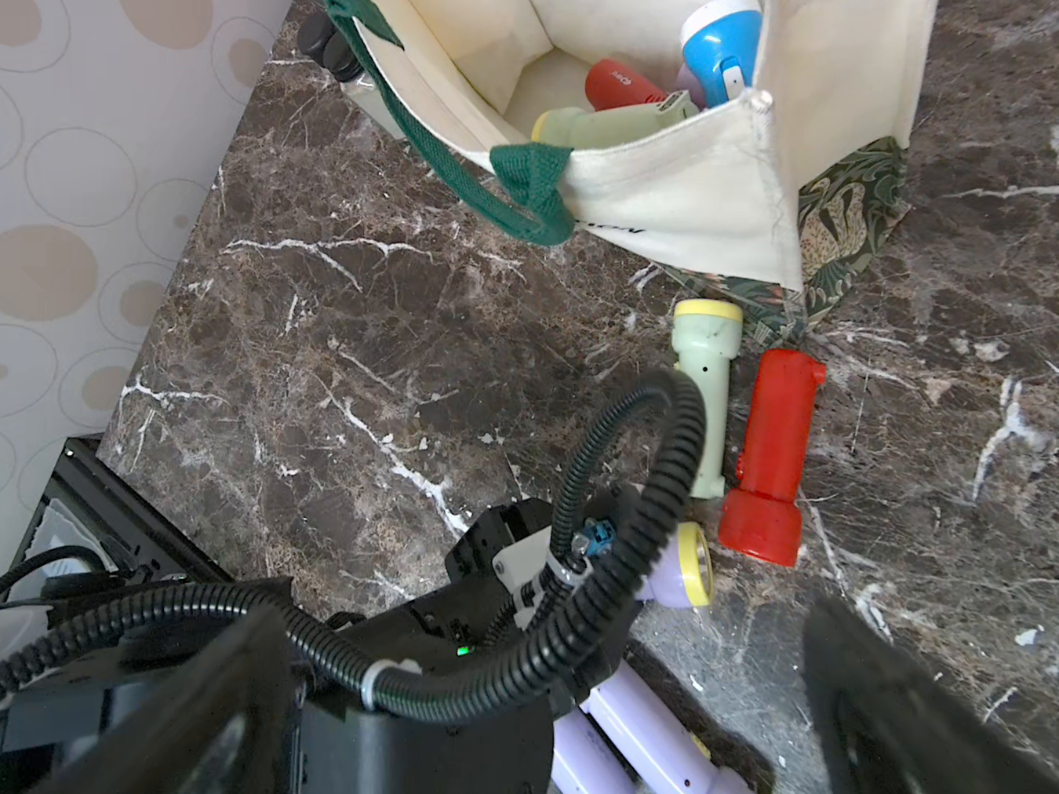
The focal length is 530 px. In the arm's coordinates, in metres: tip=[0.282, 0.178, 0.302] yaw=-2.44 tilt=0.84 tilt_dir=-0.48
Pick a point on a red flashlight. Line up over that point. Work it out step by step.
Red flashlight: at (763, 520)
Going straight down, the gripper lands at: (592, 607)
Gap right in the image ≈ 0.032 m
Gap up in the image ≈ 0.013 m
Image right, in the arm's axes = (cos(yaw), sin(yaw)) = (cos(-2.44), sin(-2.44)) = (-0.764, -0.645)
Image up, in the arm's axes = (-sin(yaw), cos(yaw)) = (0.645, -0.764)
Move = gap right * image right + gap up * image up = 0.032 * (-0.764, -0.645) + 0.013 * (0.645, -0.764) = (-0.016, -0.031) m
New position = tip + move = (0.282, 0.178) + (-0.016, -0.031) = (0.266, 0.147) m
Length of the move = sqrt((-0.016)^2 + (-0.031)^2) = 0.035 m
Lined up before the move (within 0.02 m)? 0.035 >= 0.02, so no
